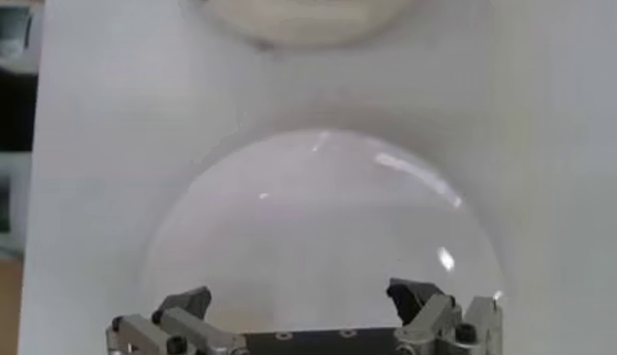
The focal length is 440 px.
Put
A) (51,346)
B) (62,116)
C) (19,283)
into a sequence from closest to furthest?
(51,346) → (62,116) → (19,283)

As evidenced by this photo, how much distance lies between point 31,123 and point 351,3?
0.827m

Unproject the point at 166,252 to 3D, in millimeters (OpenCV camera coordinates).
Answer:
(-123, 65, 370)

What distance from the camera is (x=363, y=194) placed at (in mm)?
414

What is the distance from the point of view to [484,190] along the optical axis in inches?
17.22

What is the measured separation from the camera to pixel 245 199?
1.287 ft

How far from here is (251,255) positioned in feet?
1.290

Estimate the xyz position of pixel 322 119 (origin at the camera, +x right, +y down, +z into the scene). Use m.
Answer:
(0.012, -0.056, 0.431)

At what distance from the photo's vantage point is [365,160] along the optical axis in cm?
41.5

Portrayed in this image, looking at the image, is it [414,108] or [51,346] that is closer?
[51,346]

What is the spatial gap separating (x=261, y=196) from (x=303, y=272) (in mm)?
79

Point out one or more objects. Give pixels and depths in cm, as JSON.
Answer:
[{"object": "bare plate", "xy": [314, 219], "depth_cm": 40.6}]

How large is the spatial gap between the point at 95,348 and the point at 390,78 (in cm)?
37.3

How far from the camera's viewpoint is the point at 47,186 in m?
0.381

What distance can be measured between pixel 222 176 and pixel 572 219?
0.339m

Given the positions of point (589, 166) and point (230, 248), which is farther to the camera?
point (589, 166)

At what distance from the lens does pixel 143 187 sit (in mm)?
394

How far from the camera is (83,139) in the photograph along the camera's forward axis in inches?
15.51
